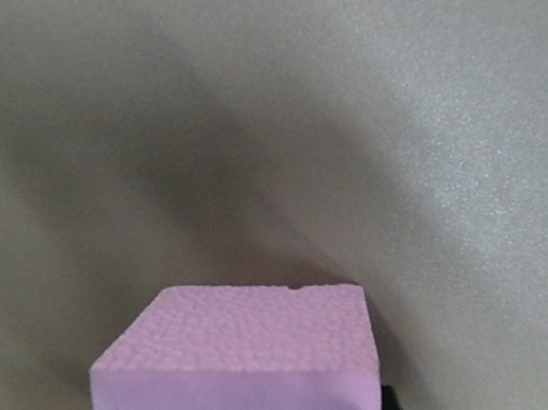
(1) What's the depth to the spot at (52, 101), in centimetres? No need to be exact. Leave out the unit.
Solution: 17
(2) Find the real distance, not the image one, between the spot at (71, 290) and the spot at (224, 92). [centimetres] No need to be exact. Leave out the unit.
Solution: 8
(3) How long would a straight line from the spot at (52, 101) to the spot at (411, 67) be, in centimetres? No need to be exact. Leave out the unit.
Solution: 10
(4) What's the distance to the spot at (445, 276) from the camera position, in centimetres? No need to be exact. Leave out the unit.
Solution: 16
(5) Compute the depth of the spot at (411, 67) in camera coordinates. [centimetres] No need to be exact. Leave out the unit.
Solution: 16
(6) Give me the range from the camera to the spot at (71, 290). [centimetres] No need to be exact. Leave out the unit.
Solution: 17
(7) Give the 3D distance separating the spot at (445, 276) and the spot at (216, 227). [centimetres] No need to be exact. Leave out the unit.
Solution: 7
(8) Estimate depth: the spot at (224, 92). [centimetres] No need to be exact. Leave out the unit.
Solution: 16
